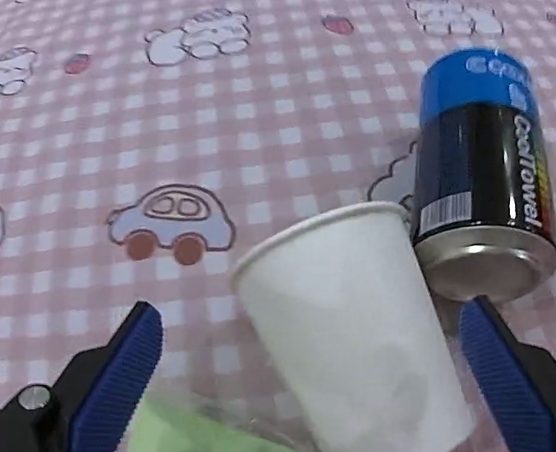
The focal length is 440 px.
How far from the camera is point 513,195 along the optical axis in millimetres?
149

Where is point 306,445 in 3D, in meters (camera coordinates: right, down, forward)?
(0.011, 0.092, 0.169)

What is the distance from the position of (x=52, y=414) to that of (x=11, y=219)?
197 millimetres

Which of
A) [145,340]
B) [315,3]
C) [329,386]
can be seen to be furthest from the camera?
[315,3]

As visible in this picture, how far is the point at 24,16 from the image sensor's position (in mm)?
343

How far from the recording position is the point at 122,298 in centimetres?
20.5

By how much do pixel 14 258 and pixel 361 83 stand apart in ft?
0.779

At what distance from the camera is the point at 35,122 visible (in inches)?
10.57

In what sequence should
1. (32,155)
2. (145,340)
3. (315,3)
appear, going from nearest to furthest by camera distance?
(145,340) → (32,155) → (315,3)

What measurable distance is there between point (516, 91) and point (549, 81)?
13.5 centimetres

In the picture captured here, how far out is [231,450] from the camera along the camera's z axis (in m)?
0.120

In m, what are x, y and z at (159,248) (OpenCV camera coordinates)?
(-0.060, 0.012, 0.219)

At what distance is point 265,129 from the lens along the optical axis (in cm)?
25.5

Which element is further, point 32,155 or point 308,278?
point 32,155

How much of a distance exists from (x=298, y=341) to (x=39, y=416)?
0.087 m

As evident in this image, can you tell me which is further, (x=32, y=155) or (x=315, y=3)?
(x=315, y=3)

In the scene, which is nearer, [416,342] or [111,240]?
[416,342]

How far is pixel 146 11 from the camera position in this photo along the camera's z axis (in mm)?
326

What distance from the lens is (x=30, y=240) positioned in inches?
8.76

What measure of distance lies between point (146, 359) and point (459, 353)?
0.459 feet

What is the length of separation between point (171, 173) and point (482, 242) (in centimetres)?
16.6

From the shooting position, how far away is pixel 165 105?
26.8 centimetres

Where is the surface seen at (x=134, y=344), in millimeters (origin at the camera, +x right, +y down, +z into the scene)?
(-36, 30, 104)
